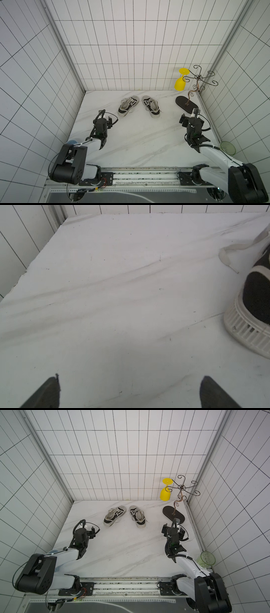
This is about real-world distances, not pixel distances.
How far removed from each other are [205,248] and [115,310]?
19.4 centimetres

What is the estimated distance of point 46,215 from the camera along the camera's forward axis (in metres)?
0.418

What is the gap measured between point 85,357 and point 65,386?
3.4 cm

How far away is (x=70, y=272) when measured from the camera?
0.952 feet

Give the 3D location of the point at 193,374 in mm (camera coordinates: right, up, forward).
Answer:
(61, -66, 188)

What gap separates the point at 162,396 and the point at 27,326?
19.7 centimetres

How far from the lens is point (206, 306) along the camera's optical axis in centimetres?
23.2

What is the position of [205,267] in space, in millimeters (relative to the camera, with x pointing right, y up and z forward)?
(111, 59, 272)

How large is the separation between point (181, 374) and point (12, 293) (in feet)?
0.947

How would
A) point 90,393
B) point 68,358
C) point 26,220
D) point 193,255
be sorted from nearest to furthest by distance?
point 90,393, point 68,358, point 193,255, point 26,220

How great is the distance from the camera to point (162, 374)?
7.49 inches

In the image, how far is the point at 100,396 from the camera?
0.182 m

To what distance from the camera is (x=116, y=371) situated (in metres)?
0.194

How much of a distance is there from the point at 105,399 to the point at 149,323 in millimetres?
95

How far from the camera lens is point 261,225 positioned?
13.02 inches

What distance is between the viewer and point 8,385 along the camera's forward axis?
0.192 m

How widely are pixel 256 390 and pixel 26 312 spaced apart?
300 mm

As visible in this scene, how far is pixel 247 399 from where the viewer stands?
17.4 cm

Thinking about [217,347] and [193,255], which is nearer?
[217,347]

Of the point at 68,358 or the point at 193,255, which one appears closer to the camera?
the point at 68,358

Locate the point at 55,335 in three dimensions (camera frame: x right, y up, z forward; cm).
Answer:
(-10.7, -3.5, 22.3)

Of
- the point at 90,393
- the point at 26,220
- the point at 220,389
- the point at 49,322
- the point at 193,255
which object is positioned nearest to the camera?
the point at 220,389

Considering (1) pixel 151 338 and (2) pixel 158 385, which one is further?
(1) pixel 151 338
